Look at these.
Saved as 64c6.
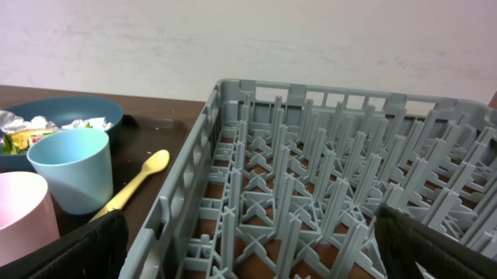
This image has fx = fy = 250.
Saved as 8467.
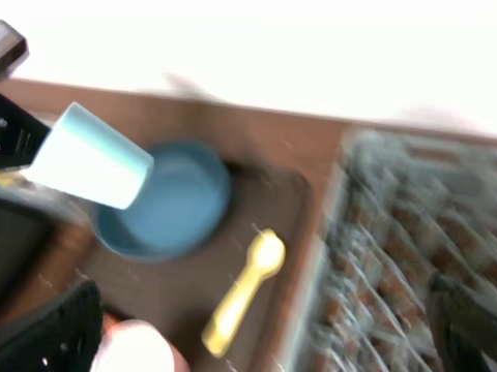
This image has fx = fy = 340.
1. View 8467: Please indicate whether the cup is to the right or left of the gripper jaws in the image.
left
